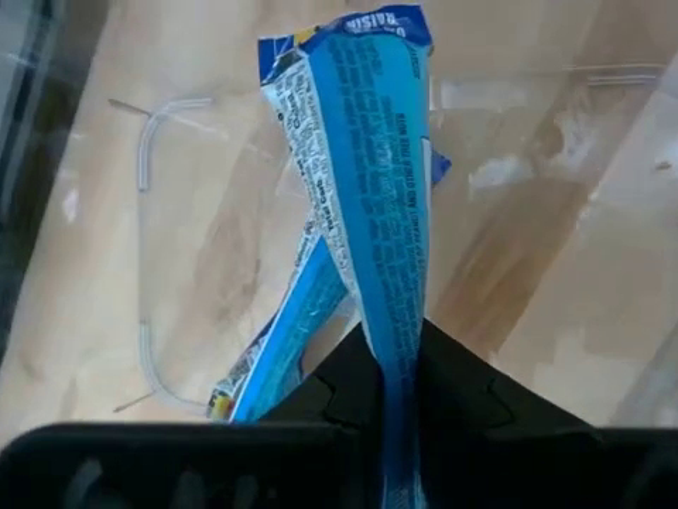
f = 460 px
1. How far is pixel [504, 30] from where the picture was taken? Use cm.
15.6 centimeters.
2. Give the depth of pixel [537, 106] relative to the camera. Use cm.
15.4 centimeters.
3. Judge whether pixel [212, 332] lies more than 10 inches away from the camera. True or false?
False.
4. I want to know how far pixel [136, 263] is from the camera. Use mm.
219 millimeters.
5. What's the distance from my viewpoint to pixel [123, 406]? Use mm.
231 millimeters.
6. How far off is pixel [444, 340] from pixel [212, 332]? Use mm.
143 millimeters.
